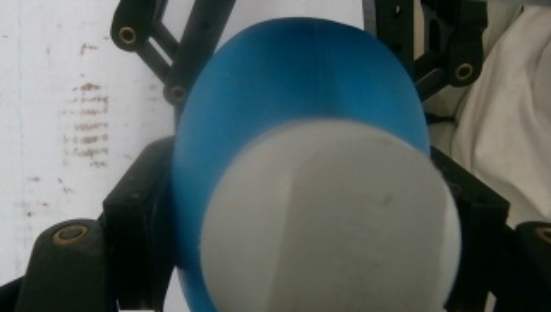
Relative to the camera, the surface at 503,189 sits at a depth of 38.8 centimeters.
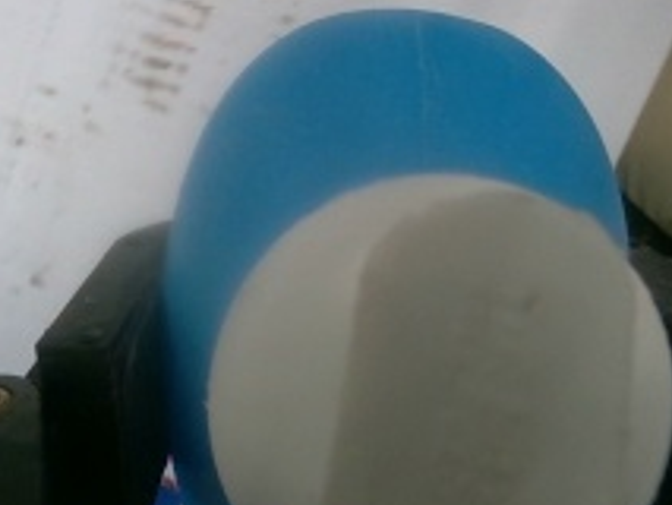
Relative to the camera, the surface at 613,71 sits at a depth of 35.2 centimeters.
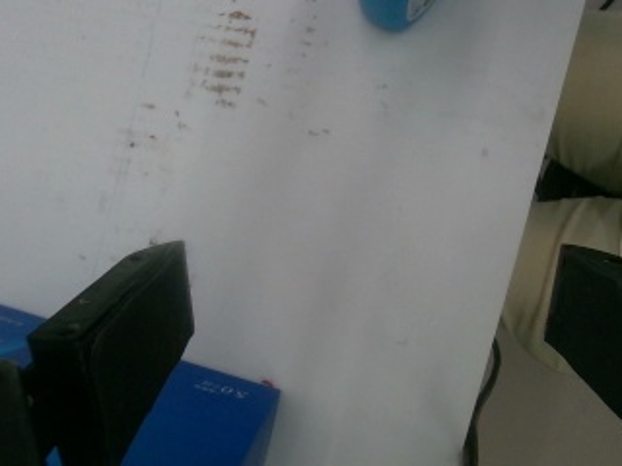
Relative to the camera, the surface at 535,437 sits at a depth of 82.9 centimeters.
